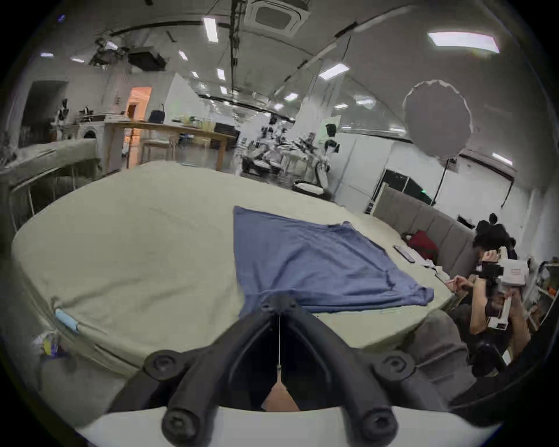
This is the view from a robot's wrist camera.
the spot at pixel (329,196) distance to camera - 2.91 meters
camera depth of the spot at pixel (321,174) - 2.84 meters
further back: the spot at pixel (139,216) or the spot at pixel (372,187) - the spot at pixel (372,187)
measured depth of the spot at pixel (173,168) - 0.87 meters
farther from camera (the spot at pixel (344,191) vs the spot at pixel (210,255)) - the spot at pixel (344,191)
